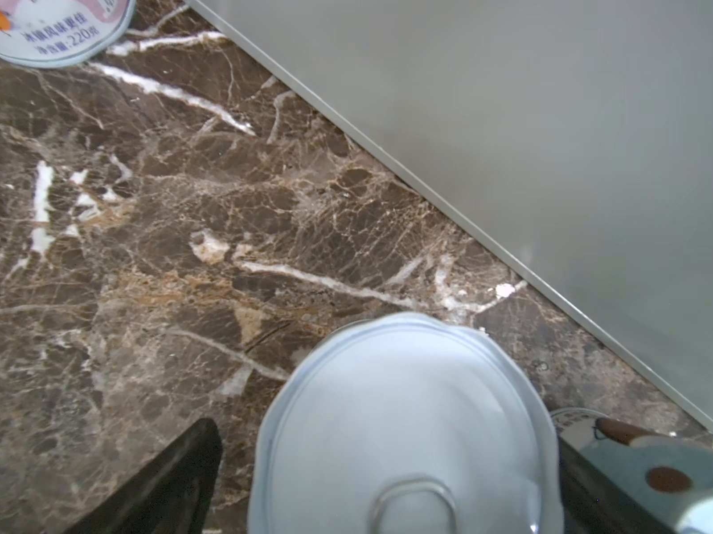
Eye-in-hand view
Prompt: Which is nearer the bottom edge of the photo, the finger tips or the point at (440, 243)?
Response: the finger tips

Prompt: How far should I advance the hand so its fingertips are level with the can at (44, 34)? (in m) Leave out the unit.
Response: 0.094

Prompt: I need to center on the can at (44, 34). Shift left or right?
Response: left

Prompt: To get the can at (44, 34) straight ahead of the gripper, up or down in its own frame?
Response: up

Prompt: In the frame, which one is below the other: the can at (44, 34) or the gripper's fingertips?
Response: the gripper's fingertips

